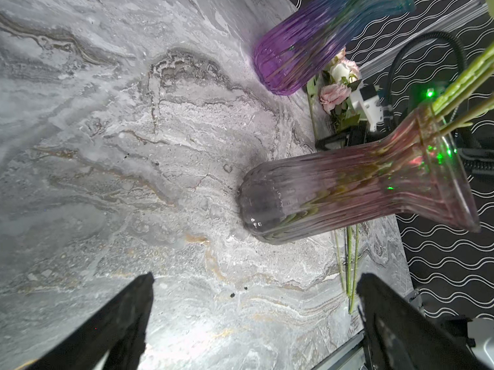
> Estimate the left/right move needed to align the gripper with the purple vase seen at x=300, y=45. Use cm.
6.6 cm right
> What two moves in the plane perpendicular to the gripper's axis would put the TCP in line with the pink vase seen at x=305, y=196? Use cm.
4.7 cm right, 3.7 cm down
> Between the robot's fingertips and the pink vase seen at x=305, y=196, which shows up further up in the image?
the pink vase seen at x=305, y=196
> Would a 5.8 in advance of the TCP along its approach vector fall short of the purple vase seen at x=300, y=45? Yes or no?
yes
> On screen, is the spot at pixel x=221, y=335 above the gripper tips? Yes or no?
no
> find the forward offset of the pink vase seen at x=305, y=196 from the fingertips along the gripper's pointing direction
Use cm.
12.0 cm
